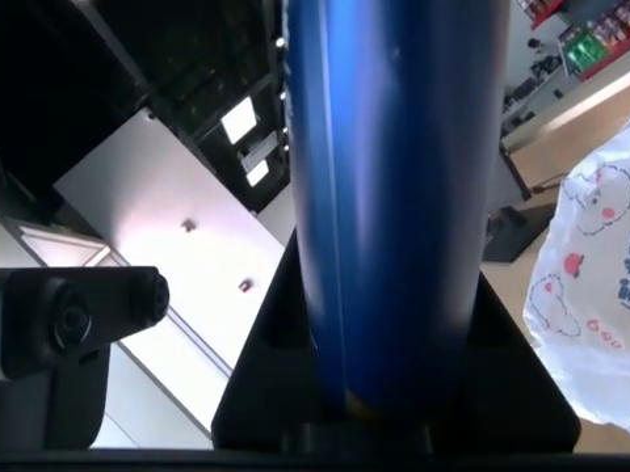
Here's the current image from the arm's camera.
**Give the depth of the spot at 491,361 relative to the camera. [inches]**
2.9 in

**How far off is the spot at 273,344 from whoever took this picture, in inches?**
3.1 in

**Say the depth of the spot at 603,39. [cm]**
191.6 cm

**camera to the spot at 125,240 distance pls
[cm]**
291.6 cm

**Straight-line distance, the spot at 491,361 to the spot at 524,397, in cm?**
0.8 cm

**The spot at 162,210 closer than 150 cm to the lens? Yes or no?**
no

